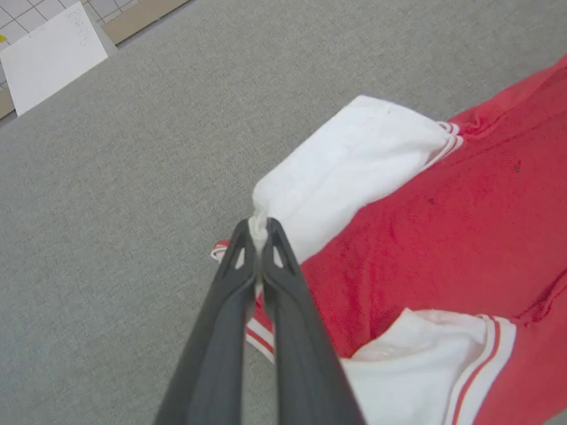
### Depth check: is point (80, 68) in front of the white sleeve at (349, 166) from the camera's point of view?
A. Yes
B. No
B. No

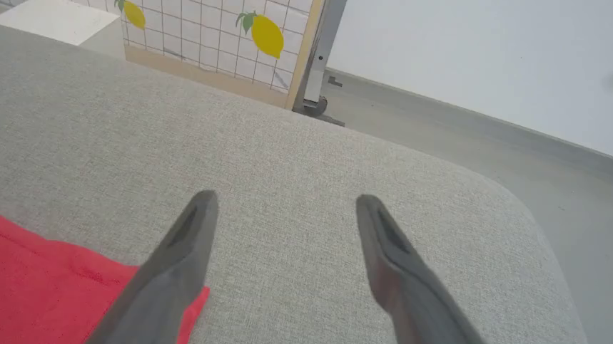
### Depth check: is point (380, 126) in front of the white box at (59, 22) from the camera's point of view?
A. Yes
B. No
B. No

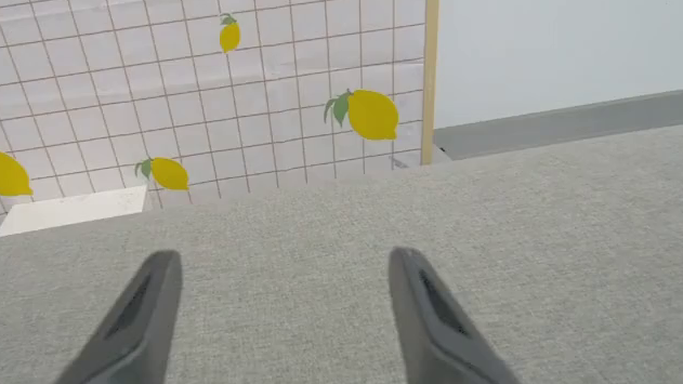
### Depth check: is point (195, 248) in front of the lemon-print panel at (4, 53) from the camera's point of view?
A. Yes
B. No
A. Yes

